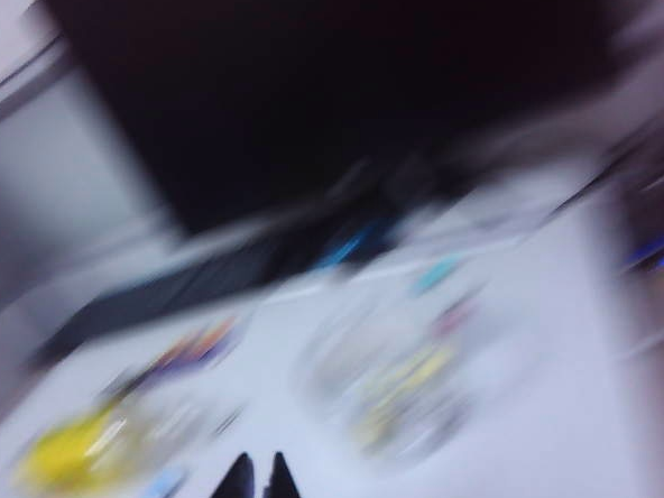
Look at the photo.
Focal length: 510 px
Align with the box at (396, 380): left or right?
right
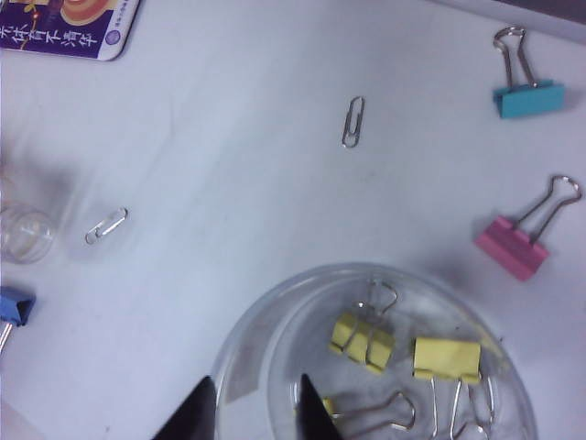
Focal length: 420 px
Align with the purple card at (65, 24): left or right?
left
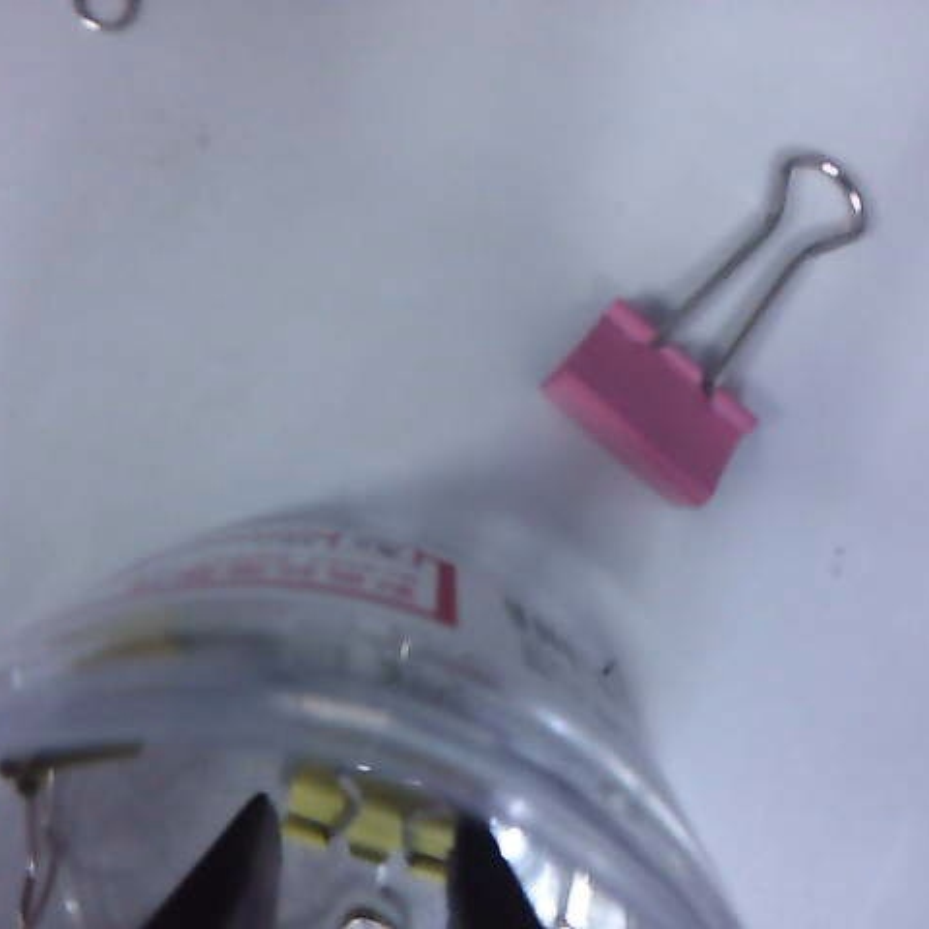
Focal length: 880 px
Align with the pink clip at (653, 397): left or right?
right
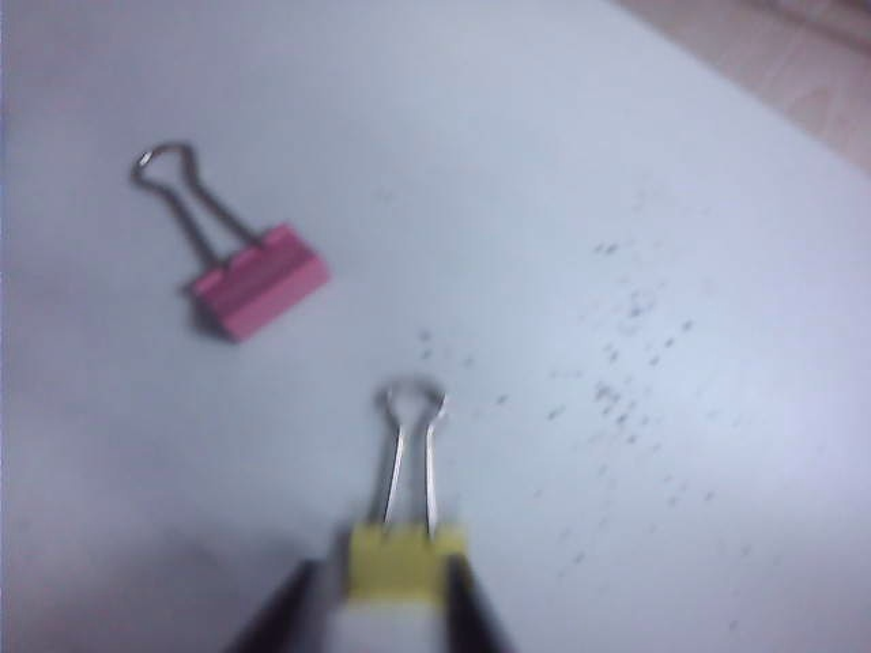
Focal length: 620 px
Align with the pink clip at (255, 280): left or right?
left
